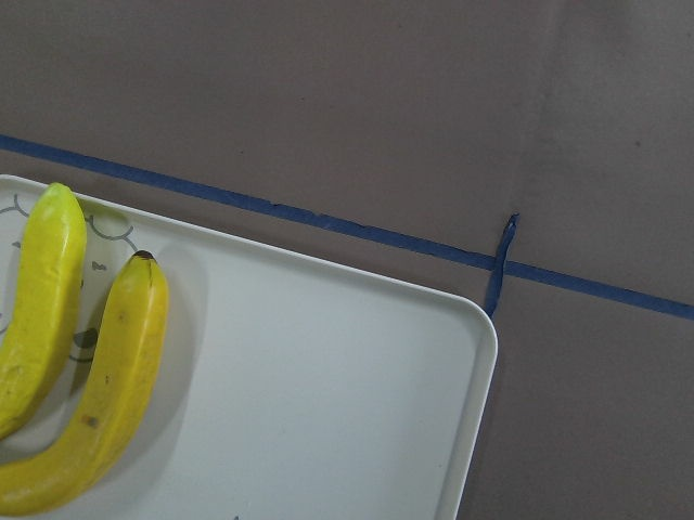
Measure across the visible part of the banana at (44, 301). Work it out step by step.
True size ~ 15.7 cm
Edges: (19, 427), (67, 187)
Size in pixels = sqrt((67 - 19)**2 + (427 - 187)**2) = 245 px
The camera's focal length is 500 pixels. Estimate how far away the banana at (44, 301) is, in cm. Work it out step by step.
Distance from the camera = focal length * true size / size in pixels = 500 * 15.7 / 245 = 32.0 cm
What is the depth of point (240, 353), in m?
0.346
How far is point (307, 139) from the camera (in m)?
0.359
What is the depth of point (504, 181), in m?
0.360
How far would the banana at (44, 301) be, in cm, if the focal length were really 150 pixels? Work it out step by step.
Distance from the camera = focal length * true size / size in pixels = 150 * 15.7 / 245 = 9.6 cm
